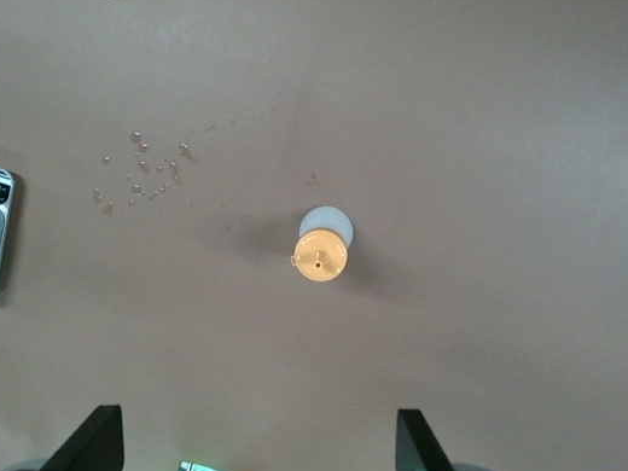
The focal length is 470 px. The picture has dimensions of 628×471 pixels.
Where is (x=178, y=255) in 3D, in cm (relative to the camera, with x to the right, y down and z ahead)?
(-19.0, 2.8, 64.3)

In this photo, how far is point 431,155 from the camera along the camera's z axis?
0.605 m

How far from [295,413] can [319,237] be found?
1.085 feet

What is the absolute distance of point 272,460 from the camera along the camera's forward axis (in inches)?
26.98

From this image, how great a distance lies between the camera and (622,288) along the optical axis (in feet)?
2.028

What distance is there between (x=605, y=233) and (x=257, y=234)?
0.449 meters

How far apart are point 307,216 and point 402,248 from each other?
0.133 metres

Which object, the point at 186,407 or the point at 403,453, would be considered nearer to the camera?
the point at 403,453

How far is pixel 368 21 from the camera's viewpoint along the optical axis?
583mm

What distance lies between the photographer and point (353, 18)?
58.4 cm

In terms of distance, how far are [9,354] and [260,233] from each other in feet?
1.427

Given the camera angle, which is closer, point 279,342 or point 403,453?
point 403,453

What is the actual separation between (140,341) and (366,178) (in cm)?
39.8

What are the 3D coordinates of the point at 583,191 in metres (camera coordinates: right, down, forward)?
(0.340, -0.055, 0.602)

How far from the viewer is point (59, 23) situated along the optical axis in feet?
1.977

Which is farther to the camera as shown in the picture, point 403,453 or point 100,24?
point 100,24

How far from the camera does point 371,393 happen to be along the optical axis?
0.660m

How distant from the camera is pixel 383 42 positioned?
0.587m

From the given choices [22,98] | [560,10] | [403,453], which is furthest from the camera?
[22,98]

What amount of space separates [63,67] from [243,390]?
51.0 centimetres

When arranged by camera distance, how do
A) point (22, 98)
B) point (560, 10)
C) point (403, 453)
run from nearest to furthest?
point (403, 453), point (560, 10), point (22, 98)

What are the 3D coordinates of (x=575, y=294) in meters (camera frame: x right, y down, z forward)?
(0.342, 0.077, 0.622)

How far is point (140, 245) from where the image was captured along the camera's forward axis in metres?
0.644
